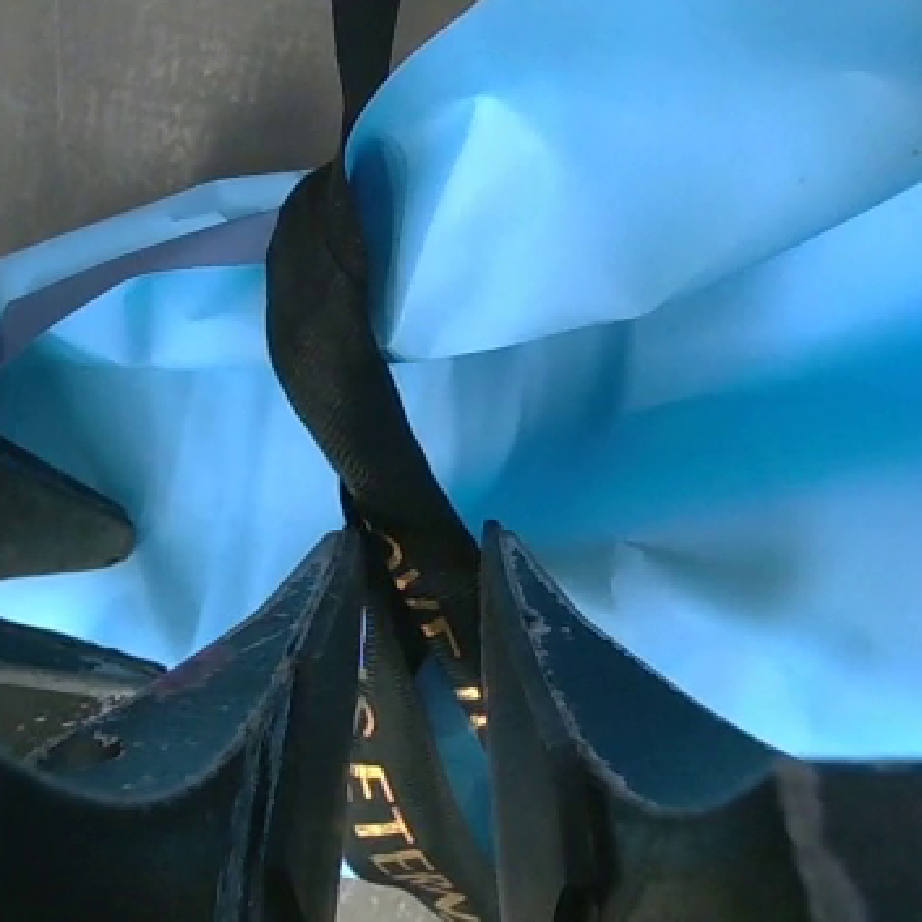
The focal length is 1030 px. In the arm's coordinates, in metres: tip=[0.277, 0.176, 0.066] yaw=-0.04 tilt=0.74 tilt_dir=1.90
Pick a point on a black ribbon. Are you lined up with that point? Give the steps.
Black ribbon: pixel (330, 338)
Spot straight below the gripper: (421, 552)
Gap right in the image ≈ -0.007 m
Gap up in the image ≈ 0.033 m
Image right, in the arm's axes = (cos(yaw), sin(yaw)) = (cos(-0.04), sin(-0.04)) = (0.999, -0.040)
Image up, in the arm's axes = (-sin(yaw), cos(yaw)) = (0.040, 0.999)
Move = gap right * image right + gap up * image up = -0.007 * (0.999, -0.040) + 0.033 * (0.040, 0.999) = (-0.006, 0.033) m
New position = tip + move = (0.277, 0.176) + (-0.006, 0.033) = (0.271, 0.209) m
Distance to move = sqrt((-0.006)^2 + 0.033^2) = 0.034 m
Lined up (within 0.02 m)? 0.034 >= 0.02, so no
